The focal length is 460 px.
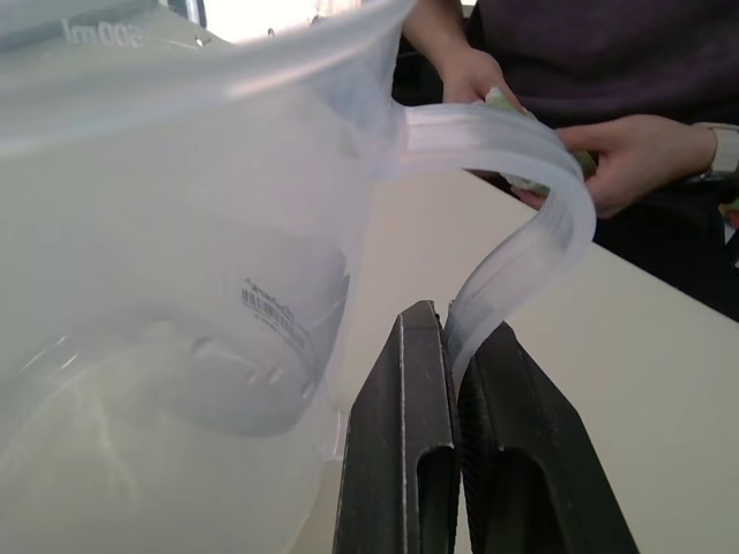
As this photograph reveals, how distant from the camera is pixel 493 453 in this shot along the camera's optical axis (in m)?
0.060

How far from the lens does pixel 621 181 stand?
440 millimetres

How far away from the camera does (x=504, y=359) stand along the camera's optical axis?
0.070 m

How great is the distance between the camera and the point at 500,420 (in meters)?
0.062

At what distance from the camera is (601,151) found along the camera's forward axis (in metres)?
0.447

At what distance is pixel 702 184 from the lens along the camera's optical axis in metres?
0.460

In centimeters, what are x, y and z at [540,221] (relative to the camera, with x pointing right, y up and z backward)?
(2.9, 0.9, -7.5)

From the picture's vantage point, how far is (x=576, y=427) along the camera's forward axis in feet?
0.202

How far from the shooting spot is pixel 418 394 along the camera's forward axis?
6.4cm

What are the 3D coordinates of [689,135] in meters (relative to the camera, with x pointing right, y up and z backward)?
(0.306, 0.129, -0.426)

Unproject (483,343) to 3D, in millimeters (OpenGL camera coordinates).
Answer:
(19, -11, -73)

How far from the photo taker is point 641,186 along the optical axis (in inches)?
17.44
